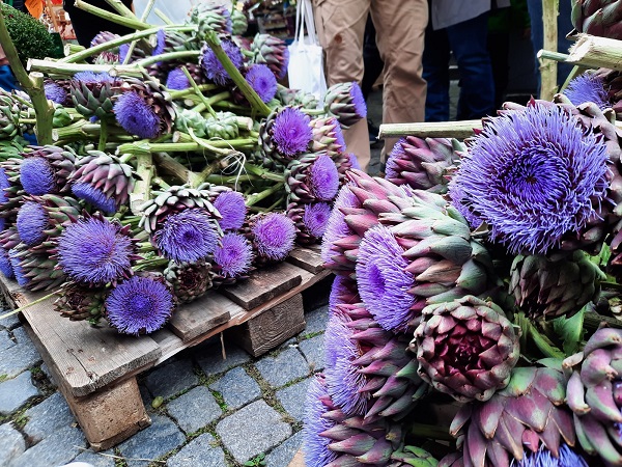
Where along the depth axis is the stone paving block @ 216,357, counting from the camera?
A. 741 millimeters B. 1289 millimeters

B

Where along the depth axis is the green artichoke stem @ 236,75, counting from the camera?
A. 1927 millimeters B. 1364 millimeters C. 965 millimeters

B

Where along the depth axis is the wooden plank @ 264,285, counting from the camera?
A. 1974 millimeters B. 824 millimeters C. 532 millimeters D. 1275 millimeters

D

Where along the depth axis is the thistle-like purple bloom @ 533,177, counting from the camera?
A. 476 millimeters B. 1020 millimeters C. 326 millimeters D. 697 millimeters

D

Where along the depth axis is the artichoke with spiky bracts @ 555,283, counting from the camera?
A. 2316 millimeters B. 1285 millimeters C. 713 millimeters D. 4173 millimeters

C

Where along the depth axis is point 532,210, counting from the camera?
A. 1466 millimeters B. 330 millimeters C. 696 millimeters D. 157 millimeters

C

